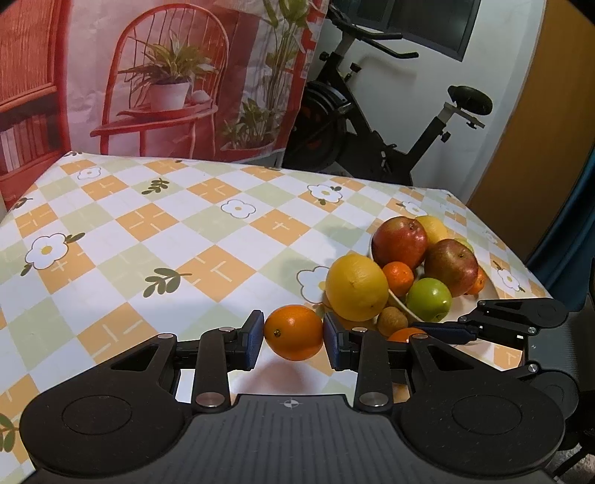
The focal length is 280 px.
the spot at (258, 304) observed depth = 234 mm
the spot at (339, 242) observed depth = 332 mm
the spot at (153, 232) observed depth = 266 mm
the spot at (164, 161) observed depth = 396 mm
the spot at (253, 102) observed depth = 957 mm
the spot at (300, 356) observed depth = 143 mm
